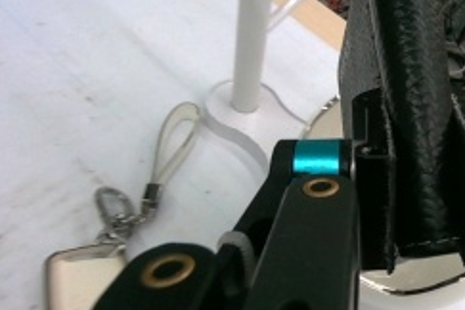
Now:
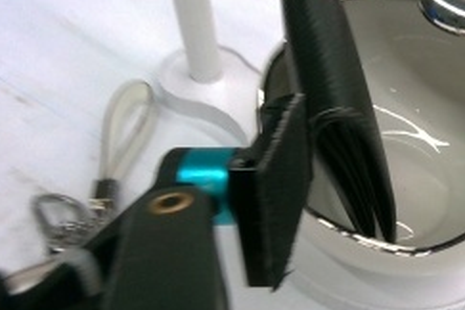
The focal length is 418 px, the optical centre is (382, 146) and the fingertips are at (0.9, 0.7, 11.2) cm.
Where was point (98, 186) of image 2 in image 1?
[147, 187]
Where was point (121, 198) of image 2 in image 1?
[163, 201]
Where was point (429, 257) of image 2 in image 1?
[405, 297]
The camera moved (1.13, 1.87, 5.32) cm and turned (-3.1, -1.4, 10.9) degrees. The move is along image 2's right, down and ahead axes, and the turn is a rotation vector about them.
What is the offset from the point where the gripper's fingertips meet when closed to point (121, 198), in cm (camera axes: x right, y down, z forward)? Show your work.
In image 1: (163, 201)
Lens distortion: small
Without the rotation = (163, 201) rotated by (3.1, 1.4, -10.9) degrees = (189, 216)
Parallax in x = 189 − 121 = 68 px
Pixels from centre = 189 − 382 = -193 px
Depth = (focal length × move right − pixels from centre × move ahead) / parallax = (418 × 1.13 − (-193) × 5.32) / 68 = (472.34 − (-1026.76)) / 68 = 1499.1 / 68 = 22.0 cm
Right of the camera ≈ -13.9 cm
Down from the camera ≈ 2.8 cm
From the fingertips = (right, down, depth) − fingertips = (-13.9, 2.8, 22.0) − (0.9, 0.7, 11.2) = (-14.8, 2.1, 10.8) cm
Between the fingers? no
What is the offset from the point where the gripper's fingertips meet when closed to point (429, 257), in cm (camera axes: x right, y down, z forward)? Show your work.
In image 1: (405, 297)
Lens distortion: small
Without the rotation = (405, 297) rotated by (3.1, 1.4, -10.9) degrees = (440, 264)
Parallax in x = 440 − 429 = 11 px
Pixels from centre = 440 − 382 = 58 px
Depth = (focal length × move right − pixels from centre × move ahead) / parallax = (418 × 1.13 − 58 × 5.32) / 11 = (472.34 − 308.56) / 11 = 163.78 / 11 = 14.9 cm
Right of the camera = (x − centre x) × depth / focal length = (429 − 382) × 14.9 / 418 = 1.7 cm
Down from the camera = (y − centre y) × depth / focal length = (257 − 146) × 14.9 / 418 = 4.0 cm
From the fingertips = (right, down, depth) − fingertips = (1.7, 4.0, 14.9) − (0.9, 0.7, 11.2) = (0.8, 3.3, 3.7) cm
Between the fingers? no
